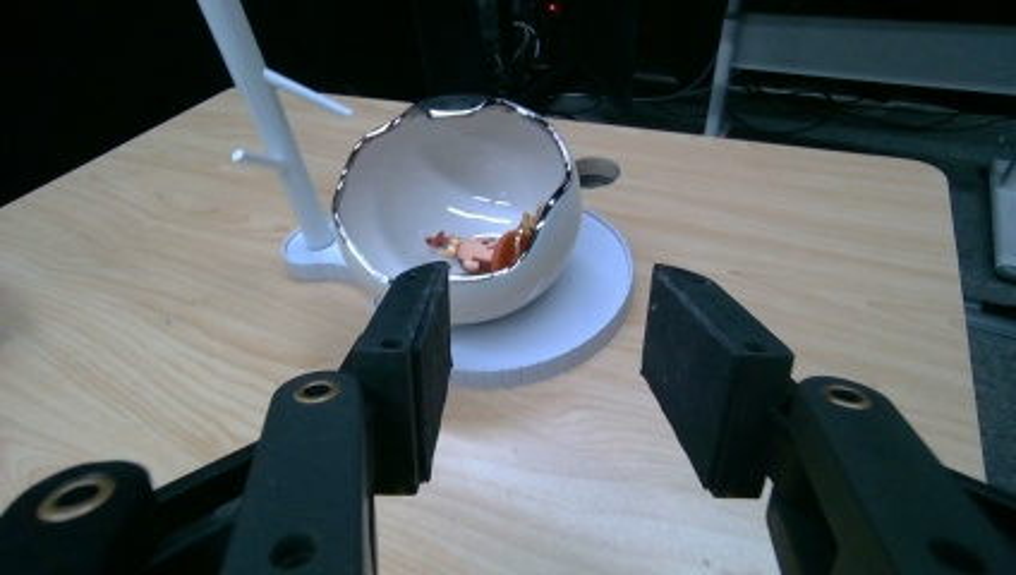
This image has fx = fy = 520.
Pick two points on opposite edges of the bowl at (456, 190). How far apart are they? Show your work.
Real span ≈ 13.6 cm
Edge pixels: (342, 168), (573, 240)
Span in pixels = √((573 - 342)² + (240 - 168)²) = 242 px
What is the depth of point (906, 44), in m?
1.279
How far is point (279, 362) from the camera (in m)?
0.322
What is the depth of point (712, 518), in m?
0.223
